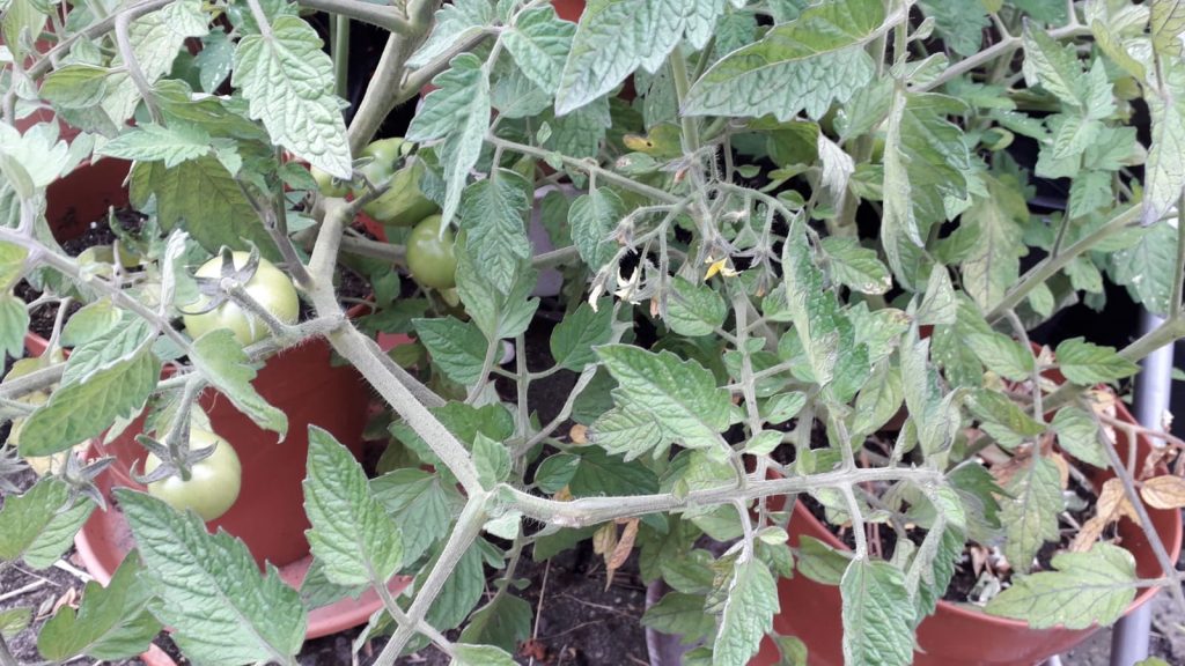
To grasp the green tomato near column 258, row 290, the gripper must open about 5.5 centimeters.
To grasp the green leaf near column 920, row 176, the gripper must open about 3.7 centimeters.
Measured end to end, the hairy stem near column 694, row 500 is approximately 17.3 centimeters.
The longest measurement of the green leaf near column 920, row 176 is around 8.4 centimeters.
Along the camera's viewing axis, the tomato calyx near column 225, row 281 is 49.5 centimeters out.
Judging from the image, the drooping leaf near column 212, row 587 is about 8.6 centimeters long.
